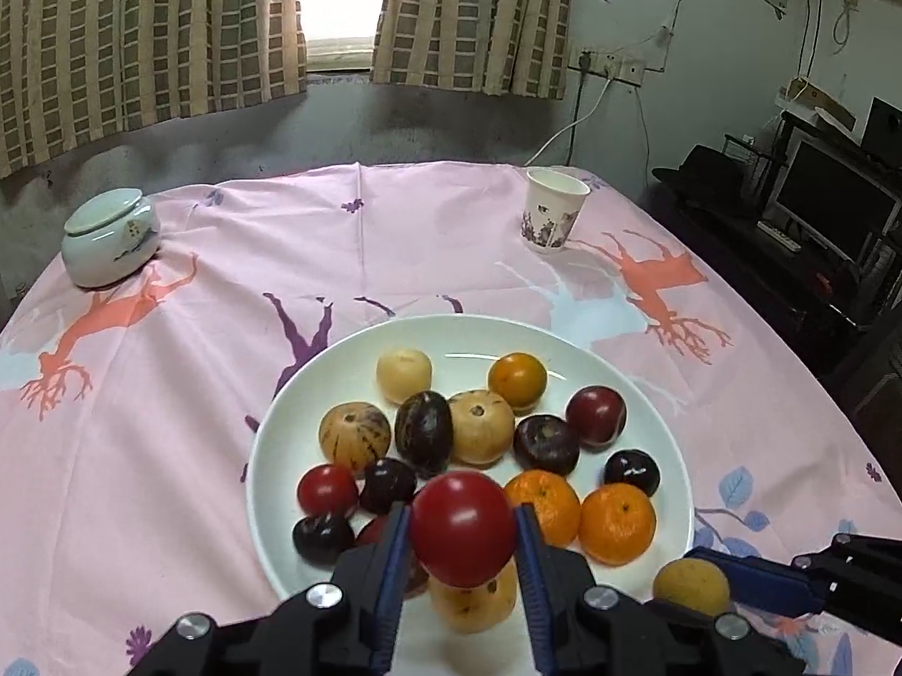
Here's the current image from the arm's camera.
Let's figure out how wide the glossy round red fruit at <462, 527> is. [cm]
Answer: 3
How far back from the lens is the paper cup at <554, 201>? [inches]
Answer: 17
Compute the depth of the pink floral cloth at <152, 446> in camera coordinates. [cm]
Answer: 25
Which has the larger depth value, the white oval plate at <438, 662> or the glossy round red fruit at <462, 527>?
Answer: white oval plate
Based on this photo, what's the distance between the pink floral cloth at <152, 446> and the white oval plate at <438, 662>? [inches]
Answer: 9
